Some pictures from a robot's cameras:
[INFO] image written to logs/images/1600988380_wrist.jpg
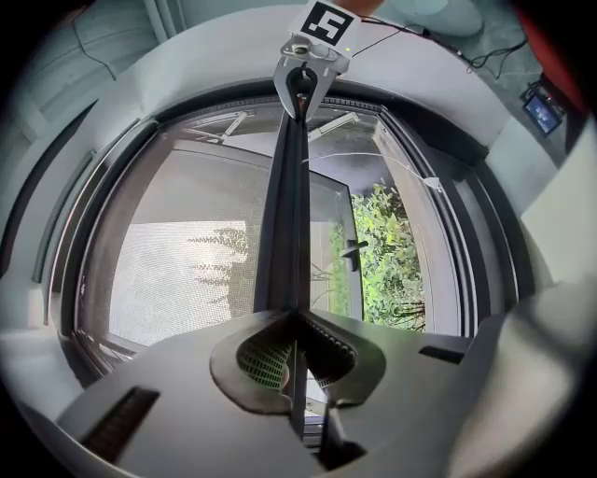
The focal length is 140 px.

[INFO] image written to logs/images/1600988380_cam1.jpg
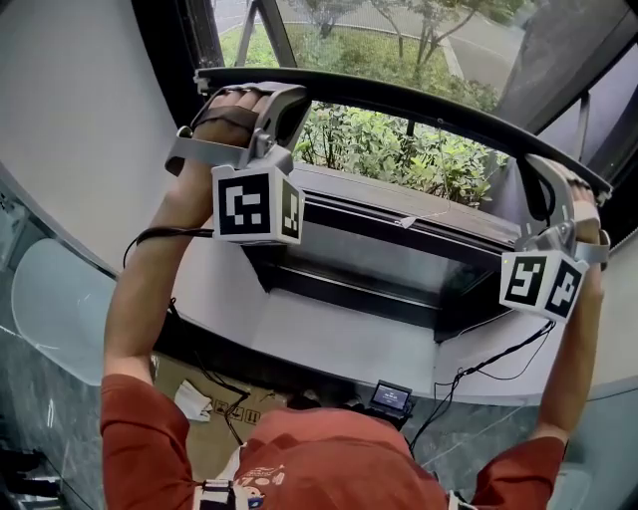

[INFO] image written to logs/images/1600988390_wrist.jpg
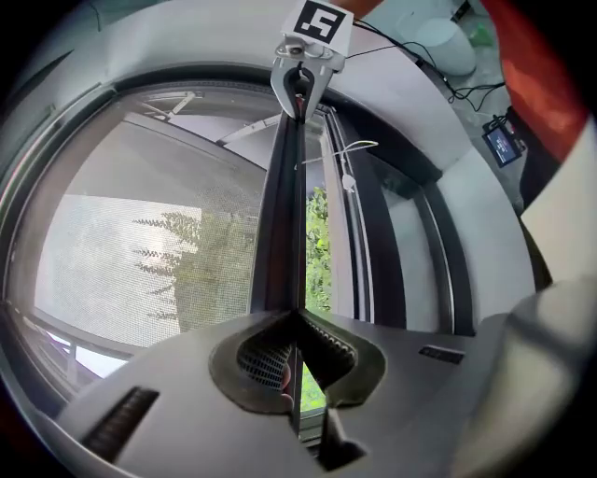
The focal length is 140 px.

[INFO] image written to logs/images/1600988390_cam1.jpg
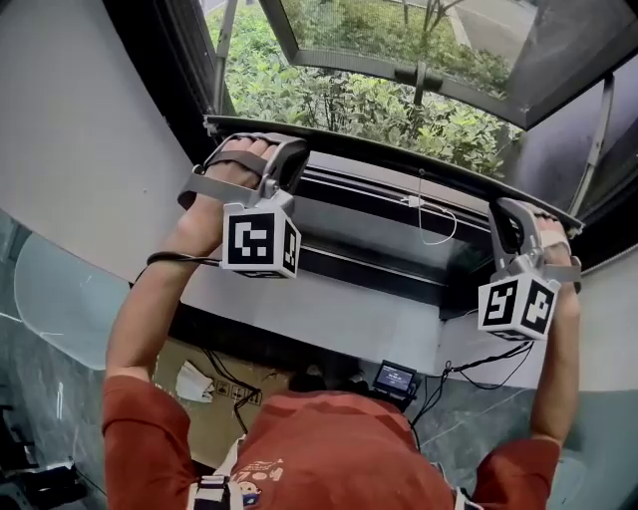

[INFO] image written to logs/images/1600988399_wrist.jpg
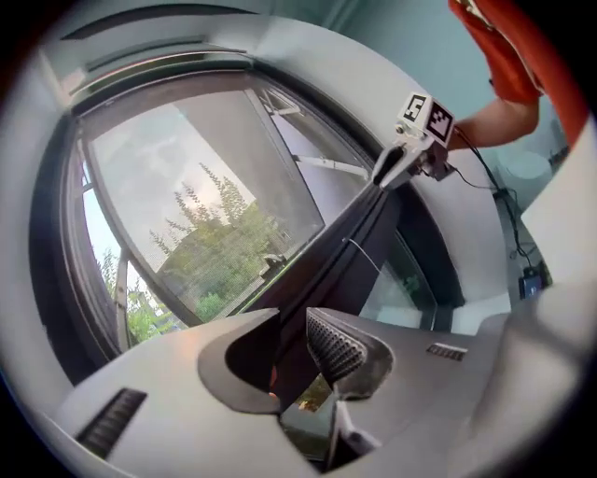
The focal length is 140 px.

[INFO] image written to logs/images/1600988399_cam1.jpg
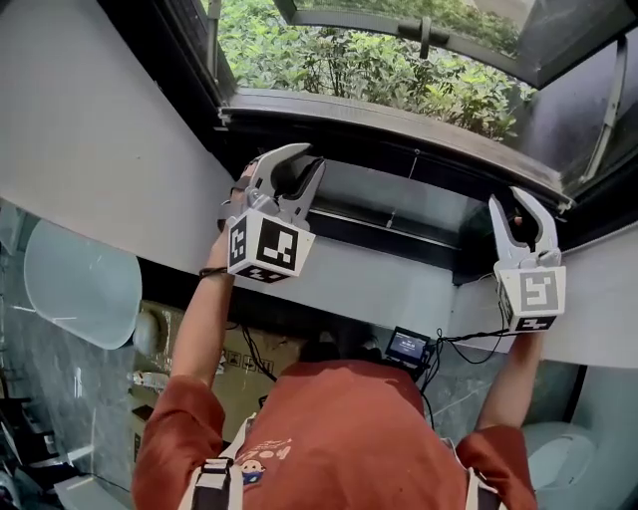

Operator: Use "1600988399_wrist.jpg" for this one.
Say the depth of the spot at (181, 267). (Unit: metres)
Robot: 0.350
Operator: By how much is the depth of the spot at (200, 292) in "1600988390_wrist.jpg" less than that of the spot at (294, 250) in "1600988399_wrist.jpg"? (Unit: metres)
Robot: 0.271
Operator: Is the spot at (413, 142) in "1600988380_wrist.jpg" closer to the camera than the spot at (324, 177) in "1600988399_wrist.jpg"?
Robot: Yes
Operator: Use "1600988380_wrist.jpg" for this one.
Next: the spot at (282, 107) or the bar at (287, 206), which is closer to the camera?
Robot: bar at (287, 206)
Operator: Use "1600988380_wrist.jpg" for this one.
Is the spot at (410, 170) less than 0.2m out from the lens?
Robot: No
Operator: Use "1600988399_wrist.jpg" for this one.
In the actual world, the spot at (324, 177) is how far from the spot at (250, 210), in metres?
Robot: 0.331
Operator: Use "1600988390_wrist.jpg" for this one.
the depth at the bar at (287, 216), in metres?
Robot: 0.133
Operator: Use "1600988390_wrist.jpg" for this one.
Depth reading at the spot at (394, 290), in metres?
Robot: 0.158
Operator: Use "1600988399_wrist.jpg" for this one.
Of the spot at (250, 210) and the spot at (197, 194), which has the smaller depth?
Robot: spot at (197, 194)
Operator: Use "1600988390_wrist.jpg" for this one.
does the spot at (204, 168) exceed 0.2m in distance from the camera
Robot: Yes
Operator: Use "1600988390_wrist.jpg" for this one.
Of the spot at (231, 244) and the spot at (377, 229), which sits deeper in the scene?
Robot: spot at (231, 244)
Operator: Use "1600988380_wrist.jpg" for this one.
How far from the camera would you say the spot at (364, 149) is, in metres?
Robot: 0.495
